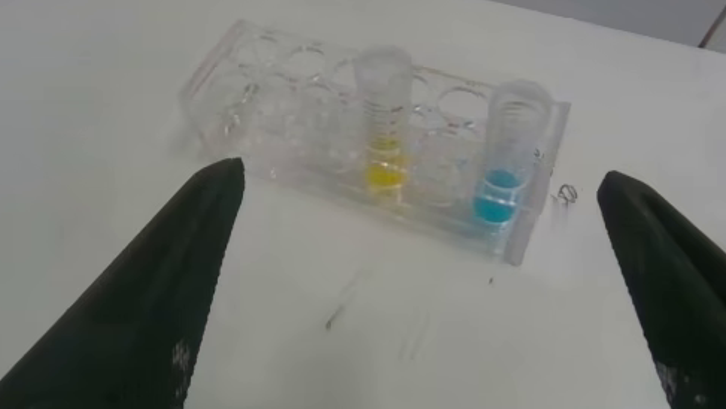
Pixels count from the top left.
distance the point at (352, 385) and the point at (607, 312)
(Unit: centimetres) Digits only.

16.3

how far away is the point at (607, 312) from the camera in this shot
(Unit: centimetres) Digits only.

29.5

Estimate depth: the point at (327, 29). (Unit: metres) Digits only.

0.445

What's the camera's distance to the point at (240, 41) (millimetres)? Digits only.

443

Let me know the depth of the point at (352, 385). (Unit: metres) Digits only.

0.285

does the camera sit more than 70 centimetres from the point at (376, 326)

no

